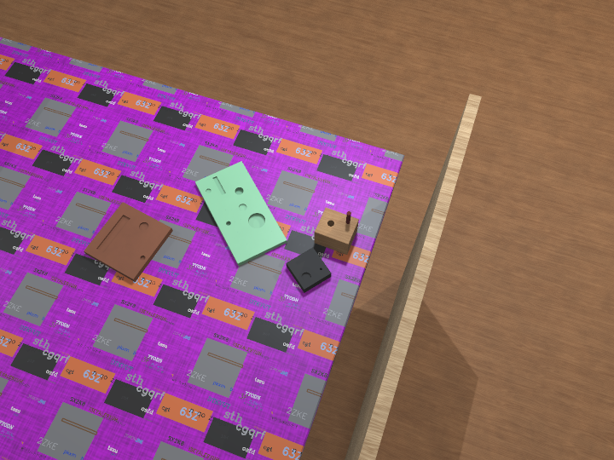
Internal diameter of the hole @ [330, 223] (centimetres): 1.3
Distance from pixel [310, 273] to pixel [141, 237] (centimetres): 32.2
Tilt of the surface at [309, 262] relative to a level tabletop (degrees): 0
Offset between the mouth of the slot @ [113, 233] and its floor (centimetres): 0.4
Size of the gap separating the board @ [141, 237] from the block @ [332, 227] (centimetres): 26.8
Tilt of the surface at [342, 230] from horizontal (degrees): 0
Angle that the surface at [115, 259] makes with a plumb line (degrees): 90
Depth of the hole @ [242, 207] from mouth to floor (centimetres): 0.3
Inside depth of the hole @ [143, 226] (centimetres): 0.4
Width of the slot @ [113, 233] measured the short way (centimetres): 1.7
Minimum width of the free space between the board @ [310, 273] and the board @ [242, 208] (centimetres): 4.1
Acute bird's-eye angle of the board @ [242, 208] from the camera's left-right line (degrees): 62
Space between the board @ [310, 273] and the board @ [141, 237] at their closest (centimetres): 22.8
